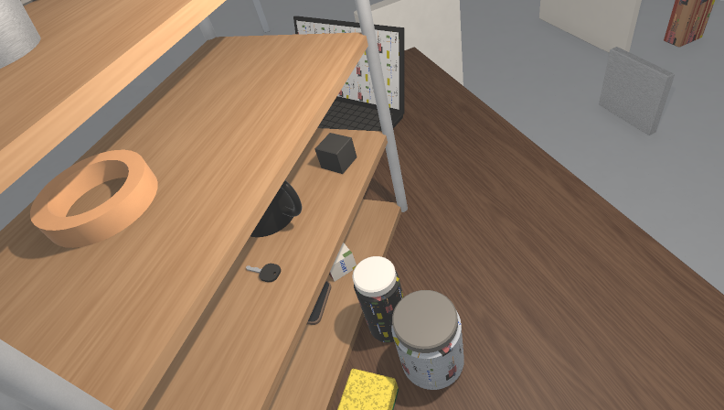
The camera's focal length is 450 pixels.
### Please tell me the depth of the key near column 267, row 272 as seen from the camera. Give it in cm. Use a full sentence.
Looking through the camera, the key near column 267, row 272 is about 55.3 cm away.

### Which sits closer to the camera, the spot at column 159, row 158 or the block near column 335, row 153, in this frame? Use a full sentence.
In the comparison between the spot at column 159, row 158 and the block near column 335, row 153, the closer to the camera is the spot at column 159, row 158.

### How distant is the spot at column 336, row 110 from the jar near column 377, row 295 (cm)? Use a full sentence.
Measured in 3D, the distance from the jar near column 377, row 295 to the spot at column 336, row 110 is 62.6 cm.

